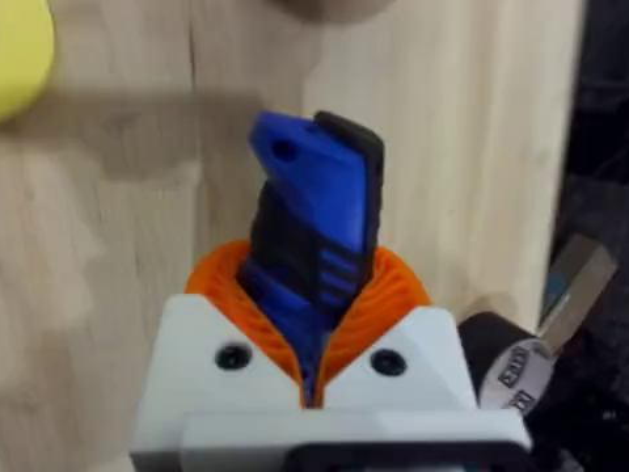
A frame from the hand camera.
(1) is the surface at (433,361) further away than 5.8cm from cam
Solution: Yep
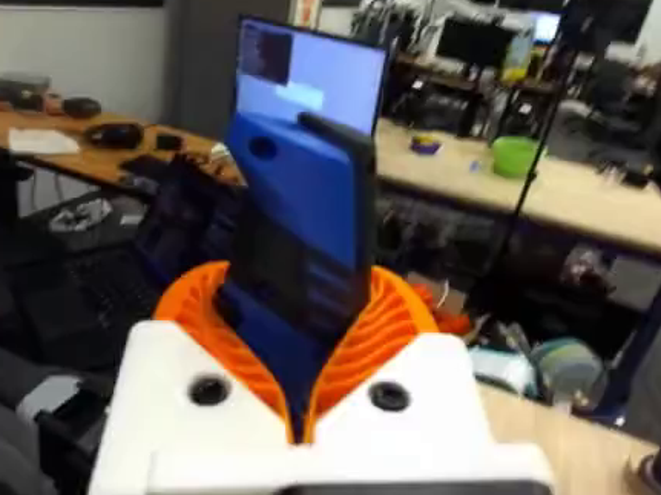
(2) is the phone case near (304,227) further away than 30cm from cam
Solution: Nope
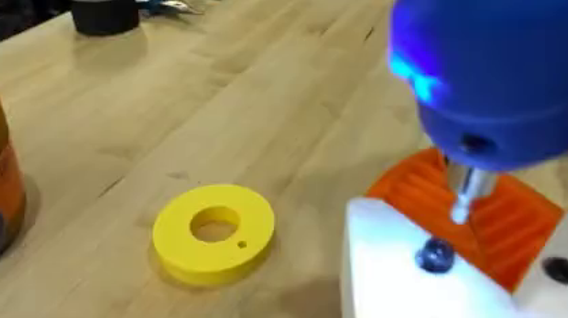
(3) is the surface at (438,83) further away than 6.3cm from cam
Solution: Yep
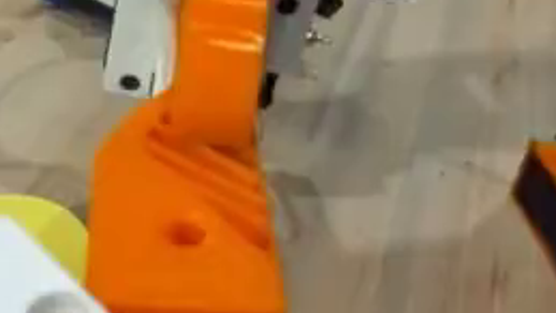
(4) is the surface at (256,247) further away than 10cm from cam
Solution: Yep
